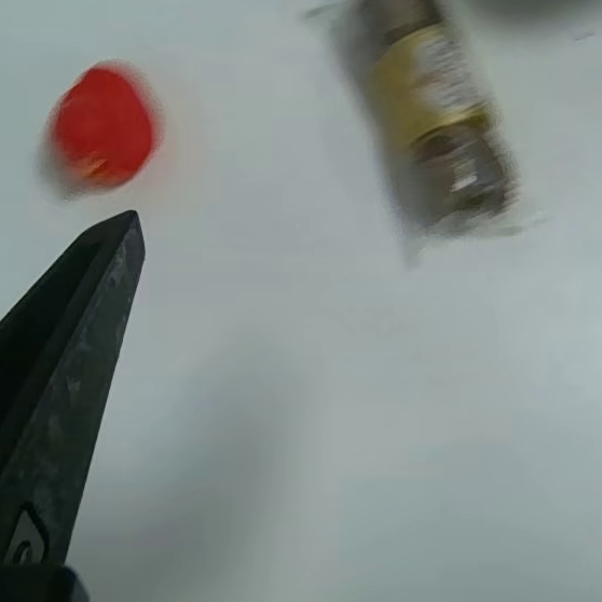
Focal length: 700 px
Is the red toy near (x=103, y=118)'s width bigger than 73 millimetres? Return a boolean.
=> false
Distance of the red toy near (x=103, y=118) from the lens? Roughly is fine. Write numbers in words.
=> two hundred ninety-one millimetres
